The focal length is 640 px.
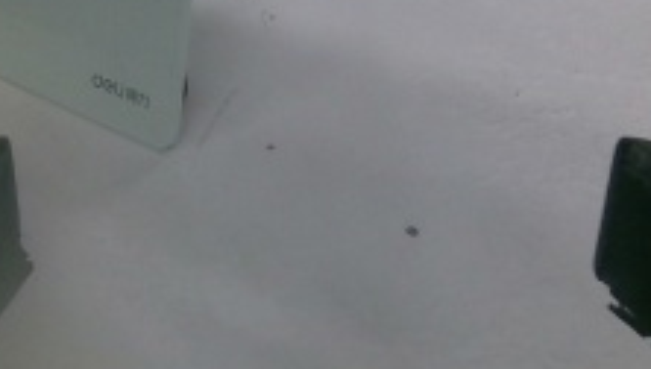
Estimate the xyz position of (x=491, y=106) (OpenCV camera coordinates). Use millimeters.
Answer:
(49, -24, 195)

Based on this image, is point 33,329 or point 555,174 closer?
point 33,329

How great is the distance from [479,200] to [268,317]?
63 millimetres

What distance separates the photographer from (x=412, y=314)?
0.149 m

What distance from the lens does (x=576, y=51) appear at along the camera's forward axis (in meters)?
0.213

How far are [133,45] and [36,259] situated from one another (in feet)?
0.203

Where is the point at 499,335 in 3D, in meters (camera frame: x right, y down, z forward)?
(0.037, 0.032, 0.147)

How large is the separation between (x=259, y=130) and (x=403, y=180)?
0.044 metres

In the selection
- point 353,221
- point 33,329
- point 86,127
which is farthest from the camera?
point 86,127

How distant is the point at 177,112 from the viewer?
0.171m

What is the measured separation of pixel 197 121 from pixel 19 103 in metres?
0.060

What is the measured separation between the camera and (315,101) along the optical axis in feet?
0.644

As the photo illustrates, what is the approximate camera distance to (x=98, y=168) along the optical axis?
175 mm

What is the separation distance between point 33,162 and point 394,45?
0.121 meters

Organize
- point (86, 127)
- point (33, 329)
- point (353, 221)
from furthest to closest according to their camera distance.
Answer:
point (86, 127) → point (353, 221) → point (33, 329)

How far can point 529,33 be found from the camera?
0.719 feet

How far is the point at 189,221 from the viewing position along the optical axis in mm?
165

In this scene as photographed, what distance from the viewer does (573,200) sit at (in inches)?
6.79

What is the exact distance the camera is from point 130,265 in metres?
0.155

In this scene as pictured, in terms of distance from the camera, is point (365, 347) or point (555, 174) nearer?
point (365, 347)

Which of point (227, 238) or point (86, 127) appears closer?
point (227, 238)

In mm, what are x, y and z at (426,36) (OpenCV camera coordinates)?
(34, -51, 218)

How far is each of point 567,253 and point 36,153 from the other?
14.5 cm
